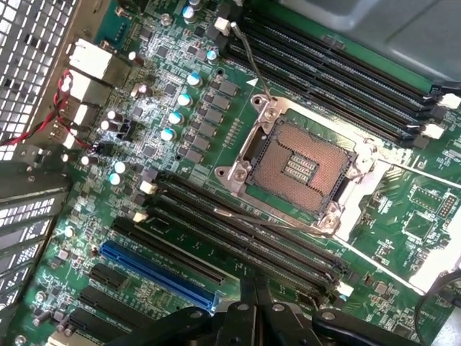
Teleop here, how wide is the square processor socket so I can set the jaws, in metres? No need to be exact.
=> 0.06 meters.
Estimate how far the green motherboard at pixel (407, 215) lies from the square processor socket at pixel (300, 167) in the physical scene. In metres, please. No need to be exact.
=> 0.08 meters.
